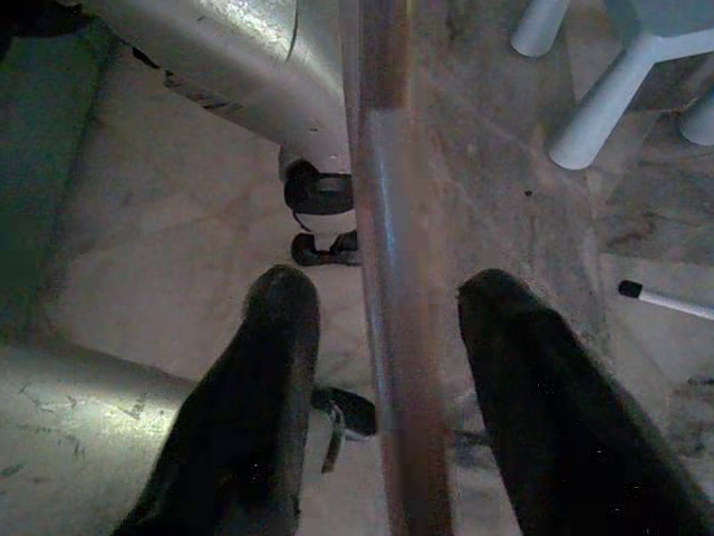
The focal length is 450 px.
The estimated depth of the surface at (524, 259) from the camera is 0.760 meters.
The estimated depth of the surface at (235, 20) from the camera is 0.225 meters.
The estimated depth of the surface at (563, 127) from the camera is 0.748 meters.
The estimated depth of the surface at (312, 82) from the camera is 0.273 meters.
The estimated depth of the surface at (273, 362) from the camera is 0.070 meters.
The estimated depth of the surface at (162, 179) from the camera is 0.871 meters.
